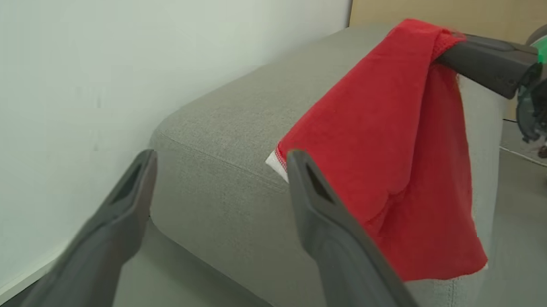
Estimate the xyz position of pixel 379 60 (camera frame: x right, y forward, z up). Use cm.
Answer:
(7.8, 25.4, 6.9)

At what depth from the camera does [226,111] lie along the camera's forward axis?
0.592 meters

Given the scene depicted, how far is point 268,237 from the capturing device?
481 millimetres

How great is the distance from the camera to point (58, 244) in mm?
615

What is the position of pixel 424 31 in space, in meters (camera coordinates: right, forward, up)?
(0.109, 0.250, 0.088)

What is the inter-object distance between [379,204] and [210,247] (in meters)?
0.365

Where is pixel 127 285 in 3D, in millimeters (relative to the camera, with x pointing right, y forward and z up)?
(-304, 645, -281)

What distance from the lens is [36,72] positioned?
1.589 ft

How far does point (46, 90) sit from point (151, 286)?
440mm

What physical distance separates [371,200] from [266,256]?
26.7cm

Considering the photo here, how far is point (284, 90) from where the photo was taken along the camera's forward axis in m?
0.671

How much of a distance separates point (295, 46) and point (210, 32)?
0.480 m

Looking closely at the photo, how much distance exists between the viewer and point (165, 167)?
1.828 feet

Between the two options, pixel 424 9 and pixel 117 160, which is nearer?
pixel 117 160

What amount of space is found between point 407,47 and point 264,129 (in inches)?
12.59

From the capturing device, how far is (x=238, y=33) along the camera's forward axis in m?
0.915

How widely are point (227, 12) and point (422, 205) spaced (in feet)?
2.437

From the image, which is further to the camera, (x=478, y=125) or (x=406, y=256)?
(x=478, y=125)

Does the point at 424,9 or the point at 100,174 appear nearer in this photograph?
the point at 100,174

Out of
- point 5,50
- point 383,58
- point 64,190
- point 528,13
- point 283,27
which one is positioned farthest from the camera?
point 528,13

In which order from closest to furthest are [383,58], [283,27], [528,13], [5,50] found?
[383,58]
[5,50]
[283,27]
[528,13]

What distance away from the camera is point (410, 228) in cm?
28.4

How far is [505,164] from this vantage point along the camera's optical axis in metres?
1.190
